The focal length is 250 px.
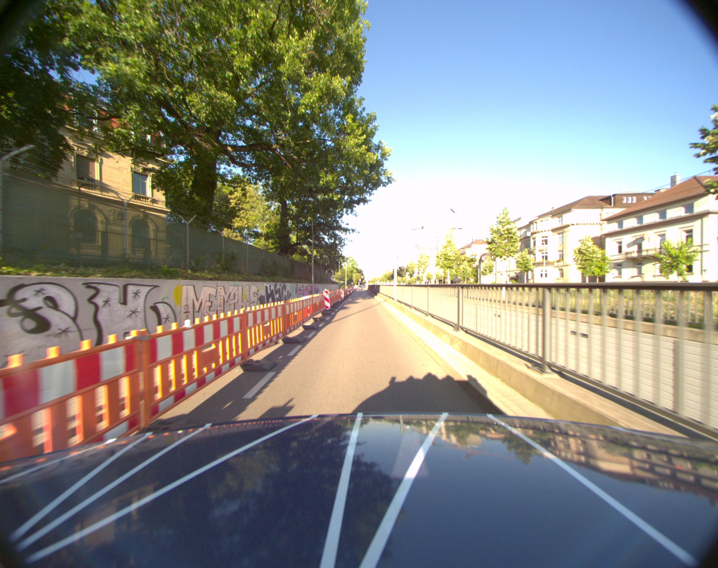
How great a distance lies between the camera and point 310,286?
23.7 meters

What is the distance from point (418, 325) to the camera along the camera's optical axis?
820 cm

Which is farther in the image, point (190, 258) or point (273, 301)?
point (273, 301)

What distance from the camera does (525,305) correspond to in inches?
122

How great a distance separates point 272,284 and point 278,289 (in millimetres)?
1064

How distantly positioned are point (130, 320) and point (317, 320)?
662 cm

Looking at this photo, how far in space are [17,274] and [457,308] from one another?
8.75 m

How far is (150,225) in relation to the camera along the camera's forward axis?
8007 mm

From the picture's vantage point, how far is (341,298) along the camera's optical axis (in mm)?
25285

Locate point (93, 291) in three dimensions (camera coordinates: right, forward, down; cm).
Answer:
(-488, 460, 9)

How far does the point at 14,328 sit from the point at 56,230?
10.7 ft

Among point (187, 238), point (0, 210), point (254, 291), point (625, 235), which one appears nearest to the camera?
point (0, 210)

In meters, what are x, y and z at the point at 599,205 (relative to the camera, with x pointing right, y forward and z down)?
(47.68, 50.39, -16.19)

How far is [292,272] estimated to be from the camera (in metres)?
23.8

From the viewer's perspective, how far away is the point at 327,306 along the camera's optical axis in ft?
46.9

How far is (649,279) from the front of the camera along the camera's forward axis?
36596 millimetres

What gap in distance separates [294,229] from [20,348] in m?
23.3

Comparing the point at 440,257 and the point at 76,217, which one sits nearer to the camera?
the point at 76,217

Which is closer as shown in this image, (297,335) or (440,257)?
(297,335)

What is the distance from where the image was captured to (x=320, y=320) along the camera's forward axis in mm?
11247

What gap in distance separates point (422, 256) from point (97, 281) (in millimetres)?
33160

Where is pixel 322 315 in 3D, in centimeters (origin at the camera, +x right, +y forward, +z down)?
(-197, 1316, 151)

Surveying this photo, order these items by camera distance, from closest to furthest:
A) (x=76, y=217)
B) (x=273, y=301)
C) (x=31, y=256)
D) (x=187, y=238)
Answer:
(x=31, y=256), (x=76, y=217), (x=187, y=238), (x=273, y=301)
